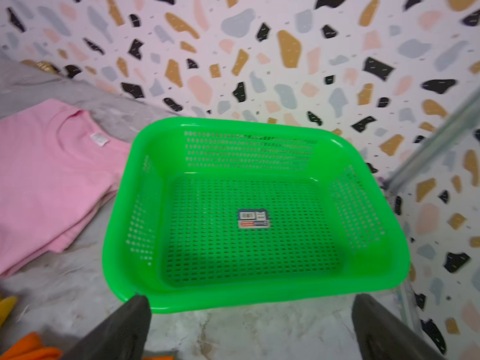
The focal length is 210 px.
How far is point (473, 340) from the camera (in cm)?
30.2
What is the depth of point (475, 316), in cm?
30.7
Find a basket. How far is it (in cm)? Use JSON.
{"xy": [254, 215], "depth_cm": 37.9}
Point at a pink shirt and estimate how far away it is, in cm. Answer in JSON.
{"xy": [34, 175], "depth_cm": 33.0}
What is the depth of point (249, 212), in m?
0.381
